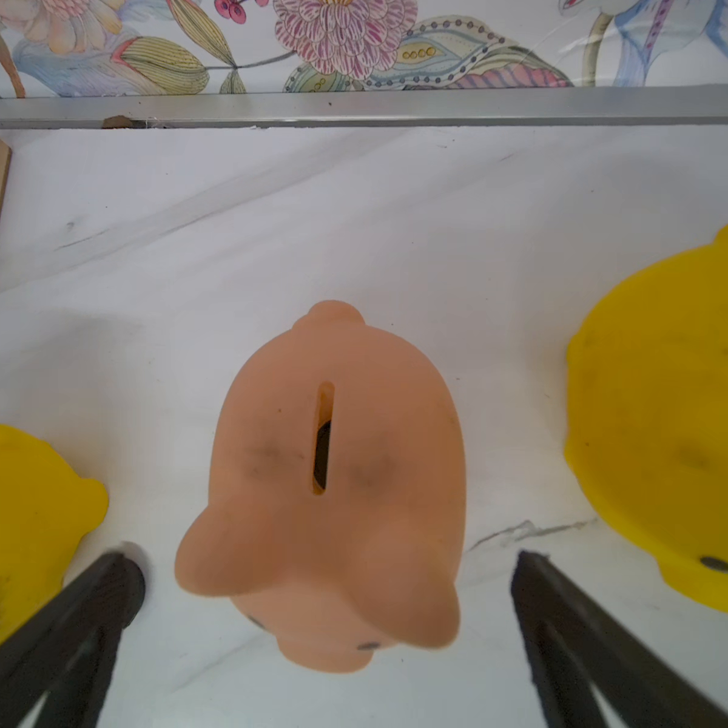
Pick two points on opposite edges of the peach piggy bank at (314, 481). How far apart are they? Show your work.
Physical size ≈ 8.6 cm
Edges: (213, 450), (463, 527)
Apparent size = √((463 - 213)² + (527 - 450)²) = 262 px
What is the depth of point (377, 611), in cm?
10.8
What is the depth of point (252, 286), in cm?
25.7
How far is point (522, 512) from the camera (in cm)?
20.1
